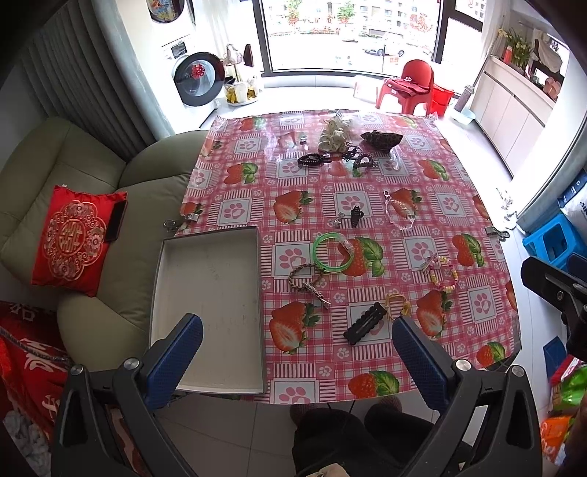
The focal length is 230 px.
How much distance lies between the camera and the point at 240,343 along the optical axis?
1.142 feet

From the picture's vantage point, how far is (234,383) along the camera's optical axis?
31.7cm

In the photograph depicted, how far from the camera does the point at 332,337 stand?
34.8 cm

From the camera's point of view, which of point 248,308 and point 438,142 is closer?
point 248,308

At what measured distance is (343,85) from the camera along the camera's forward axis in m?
1.90

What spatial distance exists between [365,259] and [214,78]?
197.1 cm

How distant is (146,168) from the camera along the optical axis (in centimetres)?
74.5

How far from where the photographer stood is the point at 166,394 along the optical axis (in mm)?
70

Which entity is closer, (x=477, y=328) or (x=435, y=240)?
(x=477, y=328)

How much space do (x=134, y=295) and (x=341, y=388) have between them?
581 mm

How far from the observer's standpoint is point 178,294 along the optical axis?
1.295 ft

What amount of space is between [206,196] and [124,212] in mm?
425

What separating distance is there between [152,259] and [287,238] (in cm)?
42.5

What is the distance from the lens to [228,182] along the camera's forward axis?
52.8cm

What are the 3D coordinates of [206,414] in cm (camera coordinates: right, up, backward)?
(-37.6, -69.2, -71.6)

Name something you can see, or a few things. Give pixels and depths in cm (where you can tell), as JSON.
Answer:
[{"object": "red cushion", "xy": [73, 239]}, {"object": "black hair clip", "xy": [365, 323], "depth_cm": 34.7}, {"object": "colourful bead bracelet", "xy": [445, 273]}, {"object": "braided bracelet", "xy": [306, 280]}, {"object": "green bangle", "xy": [332, 252]}, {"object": "clear bead chain", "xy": [399, 213]}]

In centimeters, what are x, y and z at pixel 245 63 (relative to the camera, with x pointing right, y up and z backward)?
(-46.8, 175.9, -155.0)
